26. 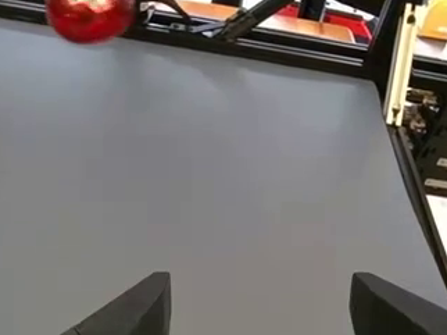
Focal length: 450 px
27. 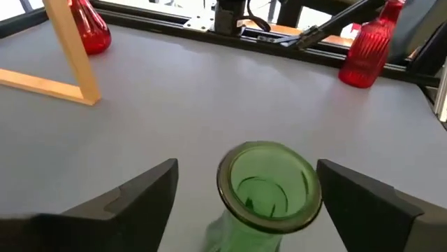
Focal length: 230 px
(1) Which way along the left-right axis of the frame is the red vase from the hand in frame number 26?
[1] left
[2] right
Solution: [1]
